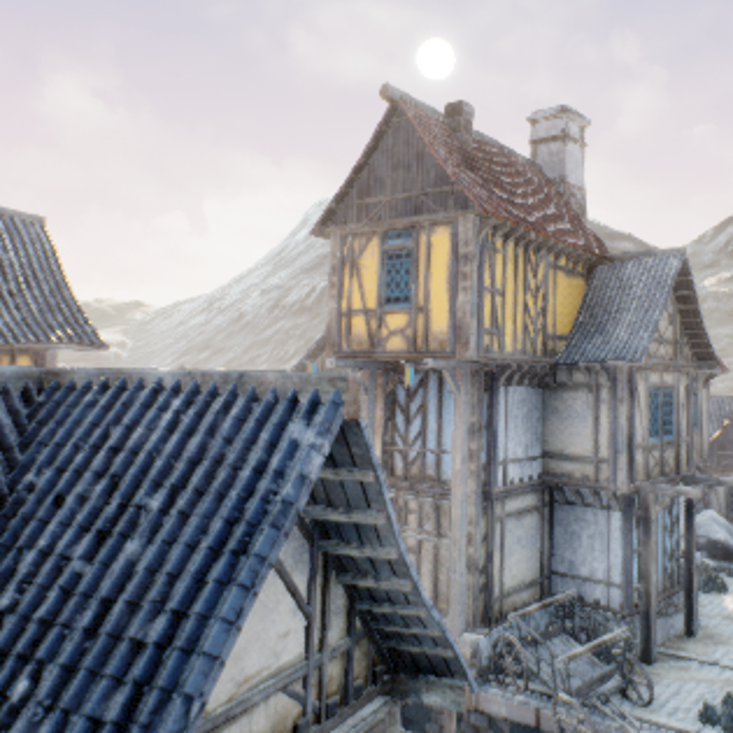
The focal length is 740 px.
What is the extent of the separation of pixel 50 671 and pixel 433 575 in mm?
13892

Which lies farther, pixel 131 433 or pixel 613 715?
pixel 613 715

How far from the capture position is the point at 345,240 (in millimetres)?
17598

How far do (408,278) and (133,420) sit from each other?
1092 cm

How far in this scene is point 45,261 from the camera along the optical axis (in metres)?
17.7

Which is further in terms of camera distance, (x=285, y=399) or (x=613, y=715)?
(x=613, y=715)

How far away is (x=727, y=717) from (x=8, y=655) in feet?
44.3

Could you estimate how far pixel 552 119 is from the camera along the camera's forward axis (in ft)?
70.6

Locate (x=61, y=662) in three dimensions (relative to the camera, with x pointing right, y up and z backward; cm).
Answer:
(-169, -166, -476)

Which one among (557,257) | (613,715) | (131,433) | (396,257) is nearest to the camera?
(131,433)

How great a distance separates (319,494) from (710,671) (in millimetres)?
14608

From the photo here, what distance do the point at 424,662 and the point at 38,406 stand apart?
4241mm

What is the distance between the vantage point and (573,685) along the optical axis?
15.0m

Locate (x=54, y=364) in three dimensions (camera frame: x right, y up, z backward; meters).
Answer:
(-6.28, 0.15, -16.63)

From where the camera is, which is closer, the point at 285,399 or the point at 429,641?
the point at 285,399

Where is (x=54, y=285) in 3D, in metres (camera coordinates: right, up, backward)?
(-6.67, 1.89, -17.46)

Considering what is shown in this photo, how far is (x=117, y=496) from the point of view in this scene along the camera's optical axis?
18.1 feet

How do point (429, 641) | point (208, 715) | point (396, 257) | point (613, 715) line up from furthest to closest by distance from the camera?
point (396, 257) > point (613, 715) > point (429, 641) > point (208, 715)

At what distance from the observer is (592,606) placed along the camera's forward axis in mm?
18274

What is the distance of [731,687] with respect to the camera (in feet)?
52.0

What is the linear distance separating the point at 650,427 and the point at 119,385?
14849mm

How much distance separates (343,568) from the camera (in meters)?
6.87

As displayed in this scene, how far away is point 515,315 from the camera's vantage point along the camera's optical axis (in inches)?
649
